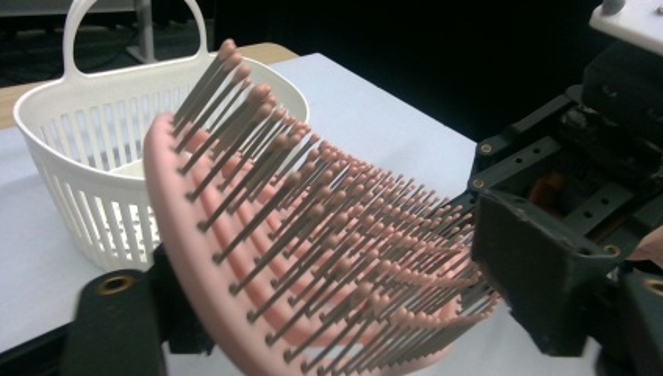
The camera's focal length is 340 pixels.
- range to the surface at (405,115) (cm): 50.5
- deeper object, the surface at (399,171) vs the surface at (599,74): surface at (399,171)
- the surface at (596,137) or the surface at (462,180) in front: surface at (596,137)
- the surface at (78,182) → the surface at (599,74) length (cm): 23.5
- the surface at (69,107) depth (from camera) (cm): 19.2
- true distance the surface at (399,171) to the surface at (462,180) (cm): 8.4
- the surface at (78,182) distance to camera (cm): 15.6
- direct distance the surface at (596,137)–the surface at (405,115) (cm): 36.0
